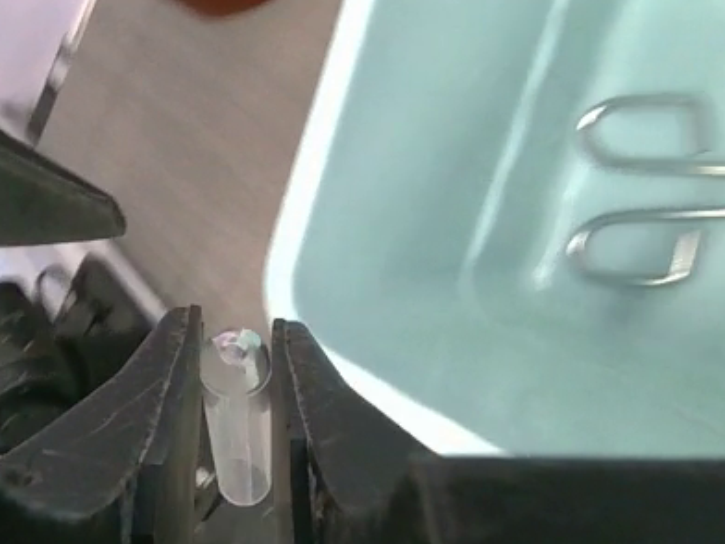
| pixel (17, 104) depth value | 67.5 cm |
| depth reading for pixel (367, 461) | 8.1 cm |
| pixel (100, 222) z distance from camera | 23.8 cm |
| pixel (631, 267) camera range | 34.2 cm |
| pixel (235, 256) depth from viewpoint | 48.1 cm |
| nearer item, pixel (24, 252) vs pixel (298, 173) | pixel (298, 173) |
